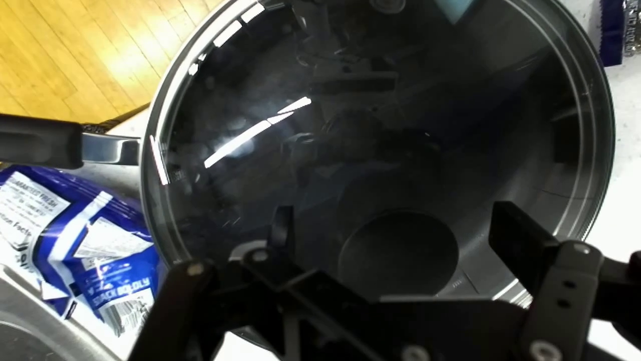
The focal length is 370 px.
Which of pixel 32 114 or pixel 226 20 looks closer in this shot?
pixel 226 20

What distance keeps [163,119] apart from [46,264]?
5.38 inches

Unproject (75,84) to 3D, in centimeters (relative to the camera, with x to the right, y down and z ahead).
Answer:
(-73.2, -27.1, 108.0)

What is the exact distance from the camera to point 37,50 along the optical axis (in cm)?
103.7

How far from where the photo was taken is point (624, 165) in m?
0.292

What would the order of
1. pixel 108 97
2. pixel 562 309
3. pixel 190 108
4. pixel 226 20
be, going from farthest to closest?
pixel 108 97 > pixel 190 108 > pixel 226 20 > pixel 562 309

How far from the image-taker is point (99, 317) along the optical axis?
261 millimetres

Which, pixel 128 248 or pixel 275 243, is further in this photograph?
pixel 128 248

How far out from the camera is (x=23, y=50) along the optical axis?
1.035 metres

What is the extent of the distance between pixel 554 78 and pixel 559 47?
2.1cm

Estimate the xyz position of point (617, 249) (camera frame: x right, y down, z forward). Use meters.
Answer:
(0.263, 0.065, 0.328)

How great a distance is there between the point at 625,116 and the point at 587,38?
126mm

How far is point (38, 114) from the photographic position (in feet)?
3.653

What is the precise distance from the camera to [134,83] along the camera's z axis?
1.084 metres

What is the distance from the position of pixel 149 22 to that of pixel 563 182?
1.094m

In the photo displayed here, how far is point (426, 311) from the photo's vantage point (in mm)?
89

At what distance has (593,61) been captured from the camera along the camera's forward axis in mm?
197

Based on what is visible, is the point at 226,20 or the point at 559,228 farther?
the point at 559,228

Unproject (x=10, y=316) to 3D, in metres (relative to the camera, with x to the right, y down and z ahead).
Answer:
(-0.282, 0.126, 0.329)

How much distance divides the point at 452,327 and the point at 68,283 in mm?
263

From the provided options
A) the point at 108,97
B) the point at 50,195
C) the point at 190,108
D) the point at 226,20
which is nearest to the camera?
the point at 226,20

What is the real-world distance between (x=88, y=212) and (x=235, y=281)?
0.583ft

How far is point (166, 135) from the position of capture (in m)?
0.206
